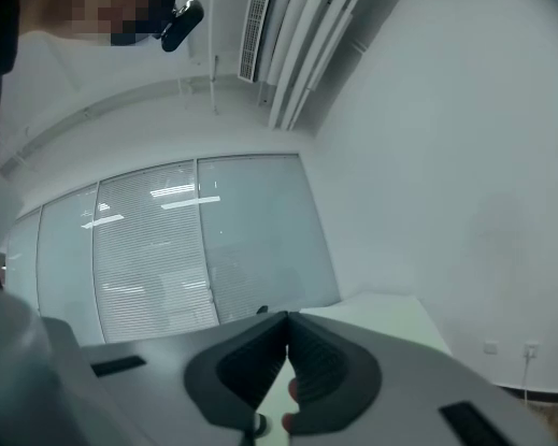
In terms of distance from the camera, by what margin does the point at x=265, y=131 exceed the point at x=299, y=291?
About 41 centimeters
Is it more than 200 centimeters from the camera to the point at x=340, y=287? Write 1 for yes and 0 for no.
0
What is the Euclidean distance between the point at x=340, y=287 and the point at x=265, y=131?
About 178 centimeters
